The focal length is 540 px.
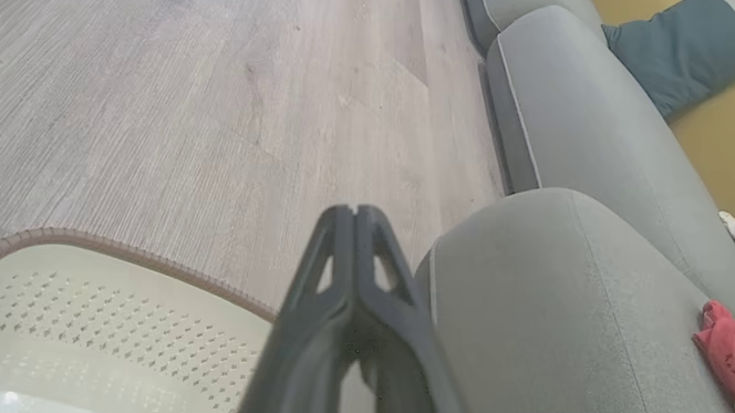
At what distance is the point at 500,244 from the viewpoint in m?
0.696

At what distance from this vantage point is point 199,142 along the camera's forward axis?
29.47 inches

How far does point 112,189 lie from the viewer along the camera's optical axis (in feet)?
2.024

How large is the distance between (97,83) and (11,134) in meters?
0.139

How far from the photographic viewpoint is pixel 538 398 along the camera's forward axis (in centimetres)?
55.0

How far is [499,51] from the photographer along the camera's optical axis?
5.695ft

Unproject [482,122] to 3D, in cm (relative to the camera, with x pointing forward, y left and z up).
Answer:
(158.0, -33.5, 24.8)

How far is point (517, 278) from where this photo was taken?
0.648m

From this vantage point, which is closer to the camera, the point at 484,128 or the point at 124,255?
the point at 124,255

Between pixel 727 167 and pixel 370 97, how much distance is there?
115.9 centimetres

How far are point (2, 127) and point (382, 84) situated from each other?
831mm

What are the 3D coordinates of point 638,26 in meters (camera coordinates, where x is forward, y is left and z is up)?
(1.906, -0.983, 0.656)

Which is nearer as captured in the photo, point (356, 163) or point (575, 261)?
point (575, 261)

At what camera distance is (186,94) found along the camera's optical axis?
773mm

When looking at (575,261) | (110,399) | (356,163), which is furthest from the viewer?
(356,163)

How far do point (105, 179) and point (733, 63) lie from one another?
1886 mm

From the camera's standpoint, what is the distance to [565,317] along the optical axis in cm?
58.0

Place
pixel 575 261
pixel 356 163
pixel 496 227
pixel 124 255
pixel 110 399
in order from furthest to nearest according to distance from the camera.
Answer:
pixel 356 163 → pixel 496 227 → pixel 575 261 → pixel 110 399 → pixel 124 255

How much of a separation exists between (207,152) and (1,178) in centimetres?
26.2

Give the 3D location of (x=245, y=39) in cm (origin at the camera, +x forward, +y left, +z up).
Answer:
(94.1, 21.9, 29.7)

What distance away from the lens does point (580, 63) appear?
57.31 inches

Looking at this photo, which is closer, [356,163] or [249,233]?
[249,233]

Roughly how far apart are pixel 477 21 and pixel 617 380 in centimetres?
167.5
